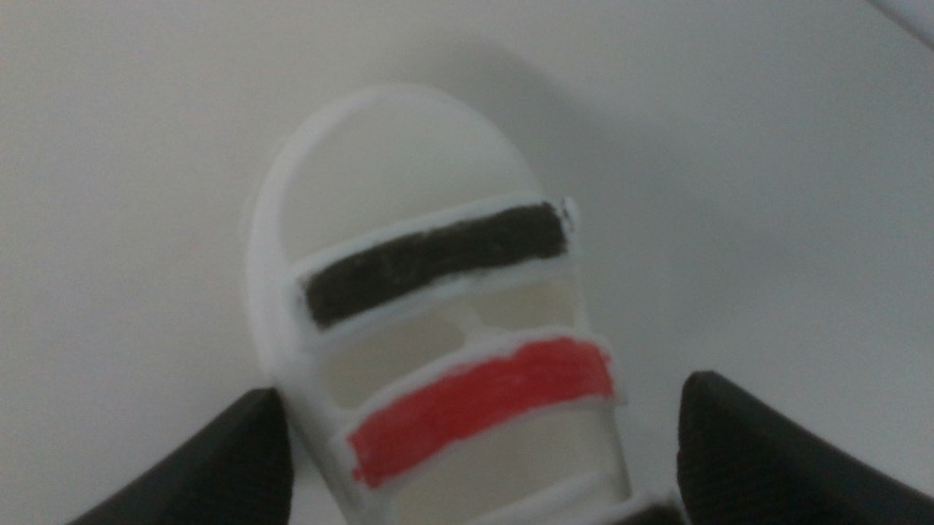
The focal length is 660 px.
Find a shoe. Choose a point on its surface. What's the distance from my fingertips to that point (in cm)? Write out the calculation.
Where the fingertips would meet: pixel (494, 424), depth ≈ 11.9 cm
Shoe: pixel (438, 336), depth ≈ 10.0 cm
Forward = object depth − fingertip depth = 10.0 − 11.9 = -1.9 cm
Right of the fingertips ≈ -0.9 cm
Down from the fingertips ≈ -1.8 cm
Straight-line distance = √(forward² + right² + down²) = √((-1.9)² + (-0.9)² + (-1.8)²) = 2.8 cm
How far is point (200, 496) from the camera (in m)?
0.084
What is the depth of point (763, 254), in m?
0.150
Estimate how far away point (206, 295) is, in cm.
11.7
